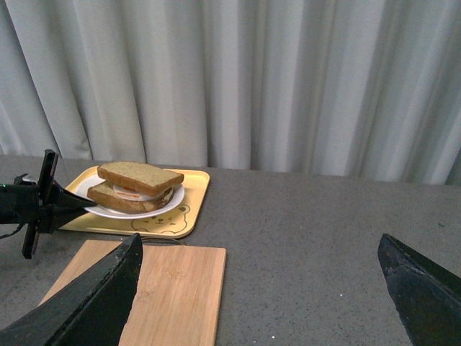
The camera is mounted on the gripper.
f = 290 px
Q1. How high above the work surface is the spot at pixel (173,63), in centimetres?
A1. 25.4

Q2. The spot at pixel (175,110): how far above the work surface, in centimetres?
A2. 15.1

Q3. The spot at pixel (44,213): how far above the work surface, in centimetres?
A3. 8.0

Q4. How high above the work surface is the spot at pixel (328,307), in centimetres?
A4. 0.0

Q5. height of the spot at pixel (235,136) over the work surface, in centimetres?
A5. 8.9

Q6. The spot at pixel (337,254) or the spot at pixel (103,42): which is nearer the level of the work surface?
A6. spot at pixel (337,254)

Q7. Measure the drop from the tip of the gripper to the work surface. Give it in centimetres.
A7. 28.2

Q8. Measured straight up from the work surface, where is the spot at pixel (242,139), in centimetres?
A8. 8.0

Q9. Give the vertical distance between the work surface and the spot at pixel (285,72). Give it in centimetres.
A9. 23.4

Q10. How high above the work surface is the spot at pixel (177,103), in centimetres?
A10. 16.8

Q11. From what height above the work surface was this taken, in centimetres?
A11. 35.2

